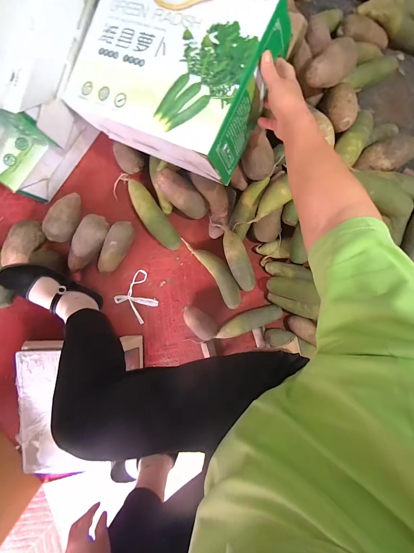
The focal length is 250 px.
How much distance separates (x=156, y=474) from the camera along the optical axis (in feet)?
2.125

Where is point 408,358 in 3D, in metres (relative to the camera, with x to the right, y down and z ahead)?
(0.139, 0.056, 0.169)

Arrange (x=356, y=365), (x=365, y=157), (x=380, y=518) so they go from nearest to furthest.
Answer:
1. (x=380, y=518)
2. (x=356, y=365)
3. (x=365, y=157)

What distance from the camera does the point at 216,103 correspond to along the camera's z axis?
39.6cm

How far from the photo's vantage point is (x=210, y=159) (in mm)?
411

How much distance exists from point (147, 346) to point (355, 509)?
25.61 inches

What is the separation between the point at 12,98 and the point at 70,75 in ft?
0.416

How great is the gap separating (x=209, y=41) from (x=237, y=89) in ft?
0.336

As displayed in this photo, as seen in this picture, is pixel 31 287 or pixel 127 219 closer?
pixel 31 287

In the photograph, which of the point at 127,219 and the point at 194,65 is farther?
the point at 127,219

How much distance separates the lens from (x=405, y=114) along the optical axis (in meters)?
0.723

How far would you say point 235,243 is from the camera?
0.639 metres

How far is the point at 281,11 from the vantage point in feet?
1.248

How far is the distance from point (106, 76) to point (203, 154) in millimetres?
264

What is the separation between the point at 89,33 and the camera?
0.476 metres

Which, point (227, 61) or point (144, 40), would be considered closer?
point (227, 61)

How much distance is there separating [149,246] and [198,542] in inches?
24.23

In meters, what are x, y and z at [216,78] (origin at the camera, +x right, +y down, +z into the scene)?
(0.015, -0.320, 0.398)

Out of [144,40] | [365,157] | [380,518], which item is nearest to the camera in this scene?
[380,518]

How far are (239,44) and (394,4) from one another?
591 mm

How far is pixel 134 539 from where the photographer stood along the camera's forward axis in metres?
0.515

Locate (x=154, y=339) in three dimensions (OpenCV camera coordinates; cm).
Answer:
(-16.0, 19.0, 74.4)

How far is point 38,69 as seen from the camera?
43.4 centimetres
